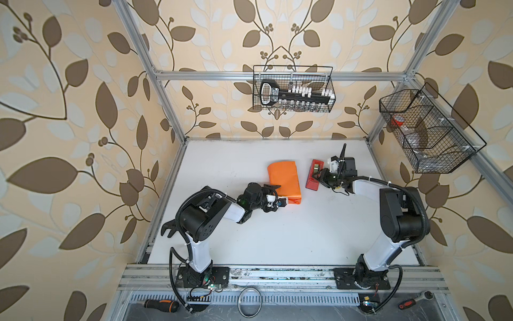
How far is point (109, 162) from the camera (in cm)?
69.0
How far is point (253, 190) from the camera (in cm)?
74.9
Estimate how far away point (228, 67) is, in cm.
91.7
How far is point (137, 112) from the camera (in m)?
0.842
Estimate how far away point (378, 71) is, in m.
0.929
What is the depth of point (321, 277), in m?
0.763
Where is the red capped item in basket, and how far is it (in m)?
(397, 119), 0.893 m
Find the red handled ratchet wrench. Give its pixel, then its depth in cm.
(428, 295), 70.8 cm
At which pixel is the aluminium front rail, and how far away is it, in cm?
(133, 278), 76.8 cm
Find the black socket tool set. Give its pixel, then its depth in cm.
(271, 94), 85.8 cm
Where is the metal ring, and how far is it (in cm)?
(239, 295), 67.8 cm
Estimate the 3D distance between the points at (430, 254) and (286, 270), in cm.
60.4
